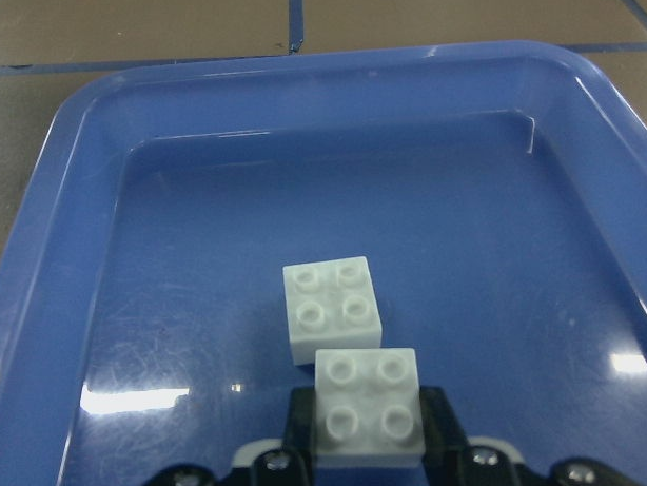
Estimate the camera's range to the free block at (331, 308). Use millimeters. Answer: 175 mm or so.
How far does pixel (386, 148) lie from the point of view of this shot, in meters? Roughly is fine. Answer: Roughly 0.25 m.
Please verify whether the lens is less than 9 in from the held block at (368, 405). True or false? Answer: True.
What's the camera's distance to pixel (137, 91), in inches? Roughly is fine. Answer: Somewhere near 10 in.
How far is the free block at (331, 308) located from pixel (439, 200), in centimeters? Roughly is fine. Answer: Close to 9 cm.
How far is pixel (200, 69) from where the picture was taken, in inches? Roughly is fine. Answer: About 10 in from the camera.
